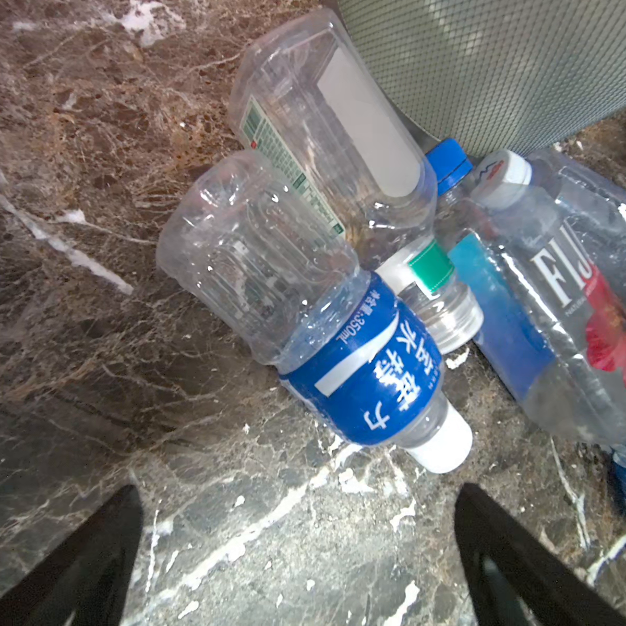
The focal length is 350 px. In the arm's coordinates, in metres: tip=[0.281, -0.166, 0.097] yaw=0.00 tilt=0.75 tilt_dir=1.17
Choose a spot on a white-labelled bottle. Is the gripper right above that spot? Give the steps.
White-labelled bottle: at (311, 111)
Spot straight below the gripper: (233, 451)
Error right in the image ≈ 0.020 m
Error up in the image ≈ 0.140 m
Image right, in the arm's axes = (cos(yaw), sin(yaw)) = (cos(0.00), sin(0.00)) = (1.000, 0.000)
Image up, in the arm's axes = (-sin(yaw), cos(yaw)) = (0.000, 1.000)
Move = error right × image right + error up × image up = 0.020 × (1.000, 0.000) + 0.140 × (0.000, 1.000) = (0.020, 0.140) m
Target = tip + move = (0.281, -0.166) + (0.020, 0.140) = (0.301, -0.026) m
Length of the move = √(0.020² + 0.140²) = 0.141 m
Lined up (within 0.02 m)? 0.141 ≥ 0.02, so no
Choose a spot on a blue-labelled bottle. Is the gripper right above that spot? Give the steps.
Blue-labelled bottle: at (255, 253)
Spot straight below the gripper: (233, 451)
Error right in the image ≈ -0.005 m (measured in the arm's xy plane; from this camera angle, the point appears right of the landing spot)
Error up in the image ≈ 0.074 m
Image right, in the arm's axes = (cos(yaw), sin(yaw)) = (cos(0.00), sin(0.00)) = (1.000, 0.000)
Image up, in the arm's axes = (-sin(yaw), cos(yaw)) = (0.000, 1.000)
Move = error right × image right + error up × image up = -0.005 × (1.000, 0.000) + 0.074 × (0.000, 1.000) = (-0.005, 0.074) m
Target = tip + move = (0.281, -0.166) + (-0.005, 0.074) = (0.276, -0.092) m
Length of the move = √((-0.005)² + 0.074²) = 0.074 m
Lined up (within 0.02 m)? 0.074 ≥ 0.02, so no
